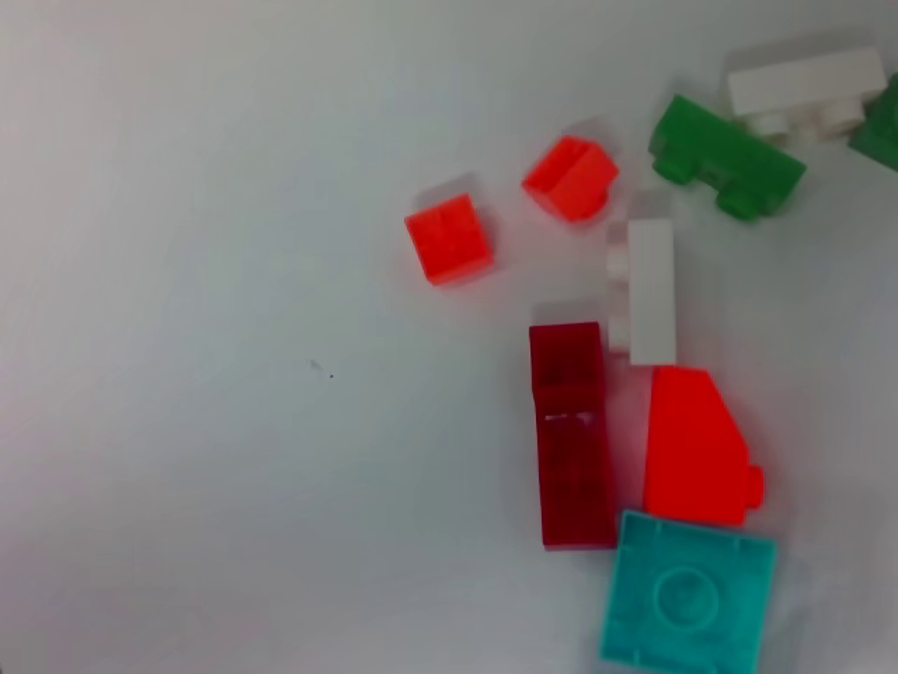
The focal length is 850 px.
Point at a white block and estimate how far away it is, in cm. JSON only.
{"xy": [815, 97], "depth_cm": 18.1}
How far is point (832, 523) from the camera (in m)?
0.185
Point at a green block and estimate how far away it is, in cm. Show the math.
Pixel: (696, 146)
Opposite edges: (657, 127), (785, 198)
Span in pixels = √((785 - 657)² + (198 - 127)²) = 146 px
Actual span ≈ 3.1 cm
Distance from the camera = focal length · actual span / span in pixels = 850 · 3.1 / 146 = 18.0 cm
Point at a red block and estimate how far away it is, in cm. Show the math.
Pixel: (703, 480)
Opposite edges: (701, 522), (712, 380)
Span in pixels = √((712 - 701)² + (522 - 380)²) = 142 px
Actual span ≈ 2.9 cm
Distance from the camera = focal length · actual span / span in pixels = 850 · 2.9 / 142 = 17.4 cm
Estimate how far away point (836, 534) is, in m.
0.185
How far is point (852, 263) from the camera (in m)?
0.189
